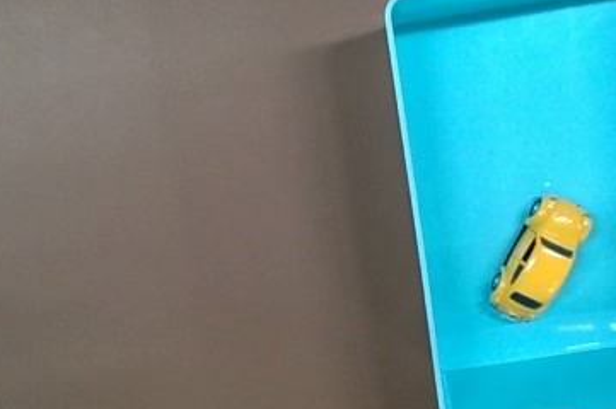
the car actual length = 10.8 centimeters
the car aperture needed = 4.8 centimeters
